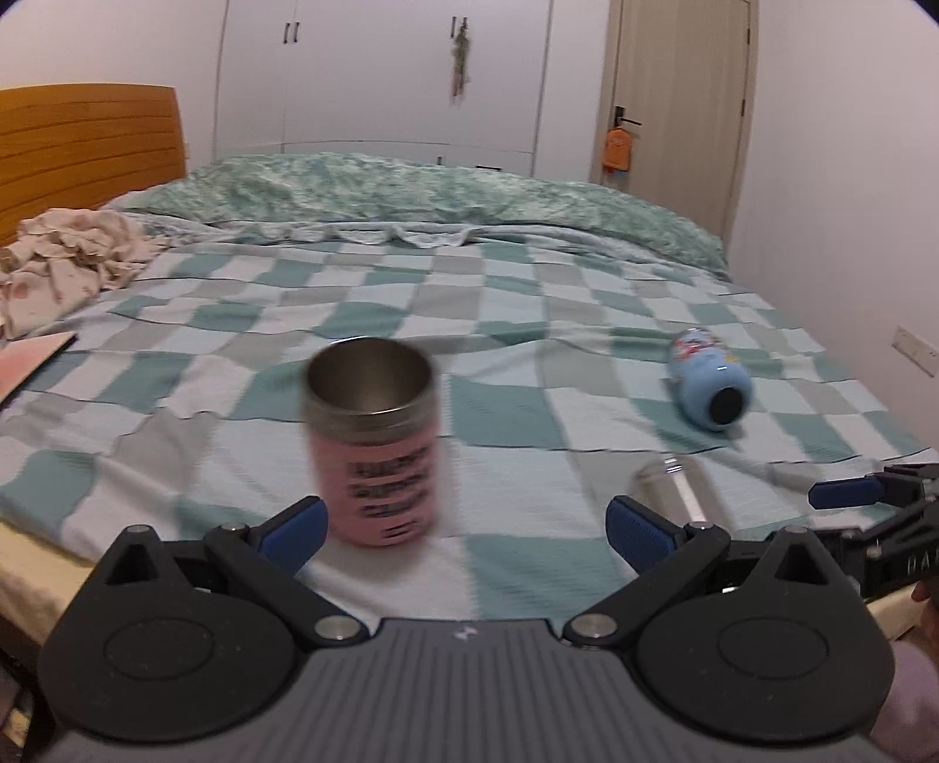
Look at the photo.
Input: For a person standing where the camera is and facing the same way, which hand, left or right, is farther from the steel cup located at (675, 486)?
Output: Left
Input: In a mirror-image copy of this picture, where would the pink cup located at (375, 446) be relative to the steel cup located at (675, 486): left or right?
Output: Right
